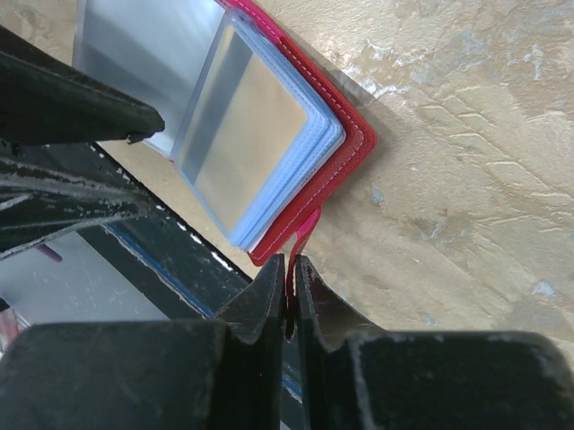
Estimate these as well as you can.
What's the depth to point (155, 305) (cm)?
30.7
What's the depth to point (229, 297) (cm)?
25.0
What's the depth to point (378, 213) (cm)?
16.1
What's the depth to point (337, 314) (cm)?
8.4
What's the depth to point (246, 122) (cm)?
16.1
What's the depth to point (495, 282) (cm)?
14.8
